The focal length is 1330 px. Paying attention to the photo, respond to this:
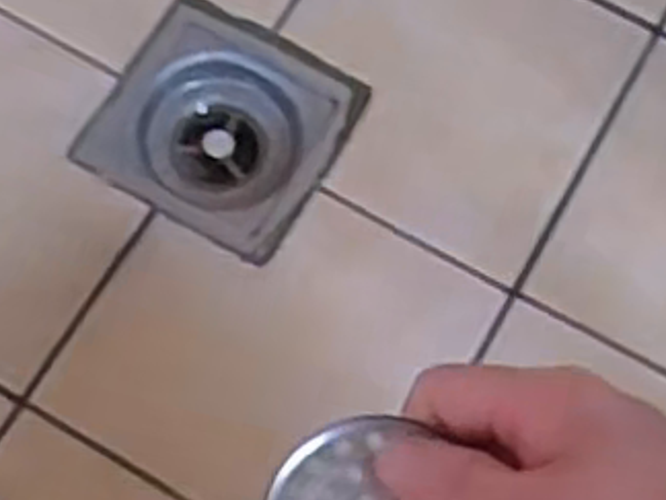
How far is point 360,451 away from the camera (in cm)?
35.4

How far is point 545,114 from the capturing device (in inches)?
23.55

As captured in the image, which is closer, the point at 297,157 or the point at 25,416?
the point at 25,416

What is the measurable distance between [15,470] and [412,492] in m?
0.225

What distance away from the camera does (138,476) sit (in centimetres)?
51.9

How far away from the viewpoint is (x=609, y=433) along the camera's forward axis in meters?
0.310

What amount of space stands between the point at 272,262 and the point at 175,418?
0.079 metres

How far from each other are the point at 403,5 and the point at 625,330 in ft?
0.576

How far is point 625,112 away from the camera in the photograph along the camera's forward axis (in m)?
0.608

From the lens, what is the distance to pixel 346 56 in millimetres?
608

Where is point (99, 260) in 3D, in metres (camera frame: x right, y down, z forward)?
(-0.098, 0.004, 0.553)

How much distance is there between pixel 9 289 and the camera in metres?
0.541

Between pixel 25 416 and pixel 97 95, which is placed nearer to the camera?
pixel 25 416

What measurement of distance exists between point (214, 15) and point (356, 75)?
0.071 meters

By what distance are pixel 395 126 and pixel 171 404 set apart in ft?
0.529

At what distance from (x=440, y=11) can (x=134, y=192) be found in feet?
0.540

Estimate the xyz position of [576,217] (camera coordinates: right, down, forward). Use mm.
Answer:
(104, -14, 587)

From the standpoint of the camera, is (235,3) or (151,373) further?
(235,3)

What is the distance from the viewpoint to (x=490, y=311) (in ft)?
1.860

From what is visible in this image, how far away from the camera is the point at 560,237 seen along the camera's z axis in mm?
582

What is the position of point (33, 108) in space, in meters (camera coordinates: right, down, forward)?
(-0.131, -0.063, 0.574)
